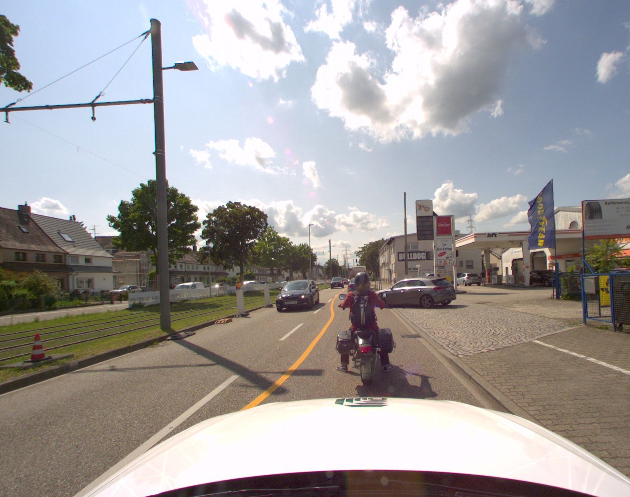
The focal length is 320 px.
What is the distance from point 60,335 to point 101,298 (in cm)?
3048

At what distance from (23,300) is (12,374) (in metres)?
24.6

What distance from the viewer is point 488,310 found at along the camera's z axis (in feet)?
36.3

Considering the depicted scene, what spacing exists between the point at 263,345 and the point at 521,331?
246 inches

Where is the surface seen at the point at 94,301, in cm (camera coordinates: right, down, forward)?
(-2309, 575, 3703)

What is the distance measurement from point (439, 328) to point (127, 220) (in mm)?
24398

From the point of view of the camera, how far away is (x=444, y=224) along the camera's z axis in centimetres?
2460

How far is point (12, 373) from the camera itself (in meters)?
6.16

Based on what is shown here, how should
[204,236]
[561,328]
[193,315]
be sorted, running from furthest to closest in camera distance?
[204,236] → [193,315] → [561,328]

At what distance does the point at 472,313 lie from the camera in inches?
427

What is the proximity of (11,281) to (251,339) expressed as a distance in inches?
1102

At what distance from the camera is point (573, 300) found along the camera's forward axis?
13.8 metres

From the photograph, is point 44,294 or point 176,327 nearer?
point 176,327

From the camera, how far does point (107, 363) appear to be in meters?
7.12

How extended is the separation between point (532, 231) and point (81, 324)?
21587mm

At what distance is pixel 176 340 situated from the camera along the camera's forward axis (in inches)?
377

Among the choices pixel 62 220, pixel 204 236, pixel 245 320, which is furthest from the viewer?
pixel 62 220

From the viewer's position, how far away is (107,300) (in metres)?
37.8

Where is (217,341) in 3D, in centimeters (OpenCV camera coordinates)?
(-252, 246, 870)

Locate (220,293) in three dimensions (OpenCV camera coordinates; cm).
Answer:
(-988, 482, 3546)

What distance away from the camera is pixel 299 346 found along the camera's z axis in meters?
7.09

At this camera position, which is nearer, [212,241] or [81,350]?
[81,350]

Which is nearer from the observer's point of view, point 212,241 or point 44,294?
point 44,294
